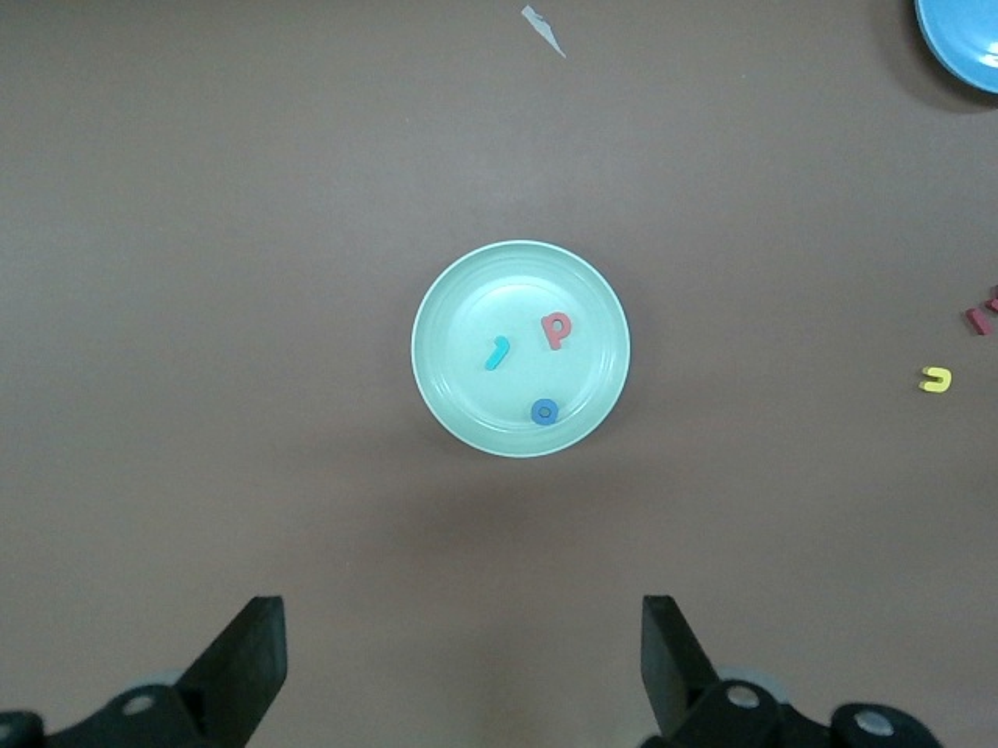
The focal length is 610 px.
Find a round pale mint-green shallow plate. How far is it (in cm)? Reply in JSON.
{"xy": [496, 295], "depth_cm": 55.9}
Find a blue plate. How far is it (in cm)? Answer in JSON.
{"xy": [958, 27], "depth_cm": 52.4}
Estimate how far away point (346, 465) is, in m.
0.59
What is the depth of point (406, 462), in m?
0.59
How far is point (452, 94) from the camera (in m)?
0.53
